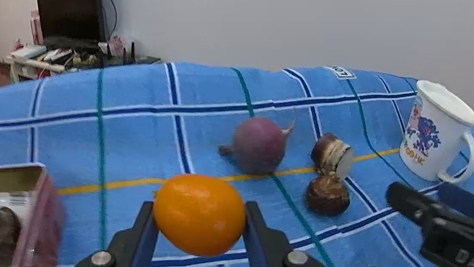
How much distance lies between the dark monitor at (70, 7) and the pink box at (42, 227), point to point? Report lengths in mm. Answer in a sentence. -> The distance of the dark monitor at (70, 7) from the pink box at (42, 227) is about 1811mm.
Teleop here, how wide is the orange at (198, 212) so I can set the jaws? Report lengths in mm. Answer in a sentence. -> The real width of the orange at (198, 212) is roughly 37mm.
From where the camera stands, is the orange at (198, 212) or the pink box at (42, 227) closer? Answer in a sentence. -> Between the orange at (198, 212) and the pink box at (42, 227), the one more in the foreground is the orange.
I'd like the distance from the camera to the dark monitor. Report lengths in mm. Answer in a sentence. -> The range from the camera to the dark monitor is 1454mm.
